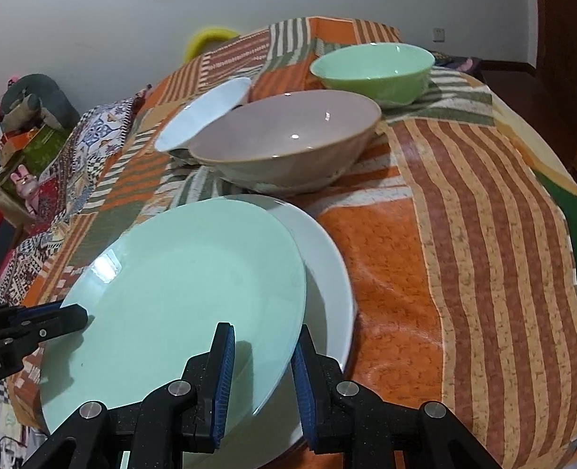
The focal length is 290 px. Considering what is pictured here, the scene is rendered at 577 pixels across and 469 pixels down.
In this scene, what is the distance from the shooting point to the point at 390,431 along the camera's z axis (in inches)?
2.45

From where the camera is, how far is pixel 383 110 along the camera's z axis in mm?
285

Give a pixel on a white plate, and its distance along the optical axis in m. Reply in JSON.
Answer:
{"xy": [328, 271], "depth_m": 0.159}

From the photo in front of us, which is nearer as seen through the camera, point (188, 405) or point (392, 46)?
point (188, 405)

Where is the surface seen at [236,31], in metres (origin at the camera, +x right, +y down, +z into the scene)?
(-0.234, -1.059, 1.230)

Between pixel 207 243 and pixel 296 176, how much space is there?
7.3 centimetres

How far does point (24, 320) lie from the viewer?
0.129 m

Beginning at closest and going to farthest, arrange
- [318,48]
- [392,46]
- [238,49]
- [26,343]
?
[26,343], [392,46], [318,48], [238,49]

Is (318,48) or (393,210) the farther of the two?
(318,48)

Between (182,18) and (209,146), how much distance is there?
4.643ft

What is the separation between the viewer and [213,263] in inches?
6.79

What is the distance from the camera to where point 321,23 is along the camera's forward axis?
597 millimetres

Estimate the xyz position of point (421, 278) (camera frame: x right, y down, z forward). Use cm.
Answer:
(8.0, 2.4, 16.0)

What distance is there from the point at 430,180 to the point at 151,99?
2.579ft

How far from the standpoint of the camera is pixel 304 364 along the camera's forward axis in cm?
9.1

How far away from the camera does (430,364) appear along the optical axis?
0.131 metres

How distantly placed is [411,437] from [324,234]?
12.5 centimetres

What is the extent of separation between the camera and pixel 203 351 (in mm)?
134
